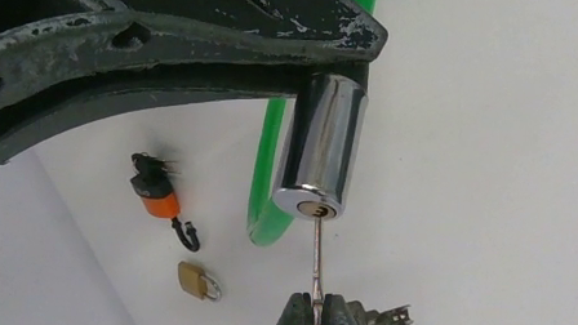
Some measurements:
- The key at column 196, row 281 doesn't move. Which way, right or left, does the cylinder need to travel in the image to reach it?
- Left.
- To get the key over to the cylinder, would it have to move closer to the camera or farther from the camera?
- Closer.
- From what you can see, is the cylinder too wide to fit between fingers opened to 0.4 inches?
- Yes.
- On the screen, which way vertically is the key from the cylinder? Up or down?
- Down.
